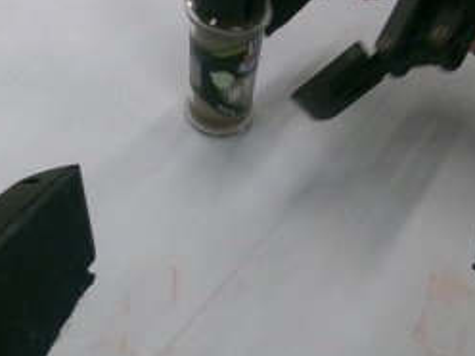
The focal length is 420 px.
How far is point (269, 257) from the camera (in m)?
0.221
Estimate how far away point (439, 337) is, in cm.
21.3
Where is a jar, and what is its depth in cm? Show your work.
Pixel: (226, 67)
Opposite edges: (188, 65), (257, 65)
Size in pixels = 257 - 188 = 69 px
Actual size ~ 3.6 cm
Distance = focal length * actual size / size in pixels = 420 * 3.6 / 69 = 21.9 cm
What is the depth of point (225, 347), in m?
0.196
